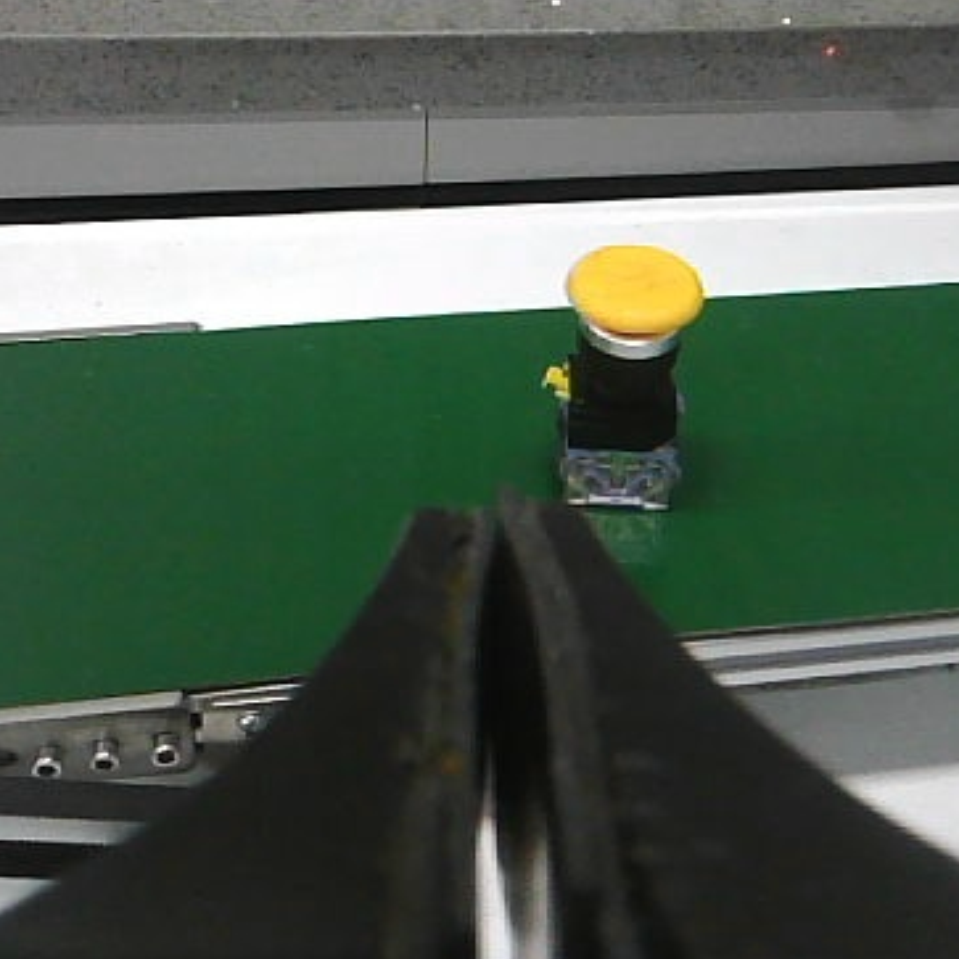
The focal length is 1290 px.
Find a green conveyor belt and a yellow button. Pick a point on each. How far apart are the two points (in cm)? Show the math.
Green conveyor belt: pixel (170, 511), depth: about 38.0 cm
Yellow button: pixel (638, 291), depth: about 35.1 cm
Gap in the image plane: about 14.8 cm
Depth gap = 38.0 - 35.1 = 2.9 cm
Straight-line distance = sqrt(gap in the image plane^2 + depth gap^2) = sqrt(14.8^2 + 2.9^2) = 15.1 cm
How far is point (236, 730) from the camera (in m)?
0.332
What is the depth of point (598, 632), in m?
0.091
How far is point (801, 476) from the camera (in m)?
0.400
